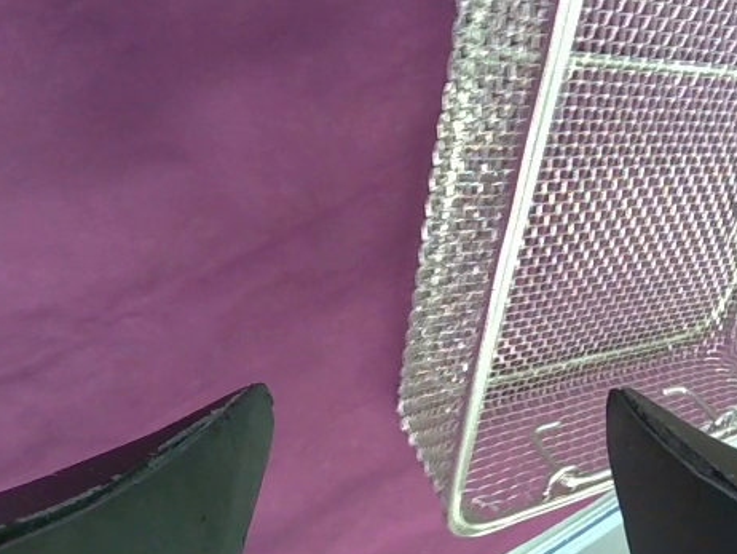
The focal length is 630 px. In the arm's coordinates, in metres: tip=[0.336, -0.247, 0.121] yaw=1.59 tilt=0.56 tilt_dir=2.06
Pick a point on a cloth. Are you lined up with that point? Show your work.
Cloth: at (198, 118)
Where the gripper would land: (311, 223)
Error right in the picture ≈ -0.028 m
Error up in the picture ≈ 0.042 m
Picture right, in the arm's axes = (cos(yaw), sin(yaw)) = (cos(1.59), sin(1.59)) = (-0.019, 1.000)
Picture up, in the arm's axes = (-sin(yaw), cos(yaw)) = (-1.000, -0.019)
Move = error right × picture right + error up × picture up = -0.028 × (-0.019, 1.000) + 0.042 × (-1.000, -0.019) = (-0.041, -0.029) m
New position = tip + move = (0.336, -0.247) + (-0.041, -0.029) = (0.295, -0.276) m
Distance to move = √((-0.041)² + (-0.029)²) = 0.050 m
Lined up (within 0.02 m)? 0.050 ≥ 0.02, so no
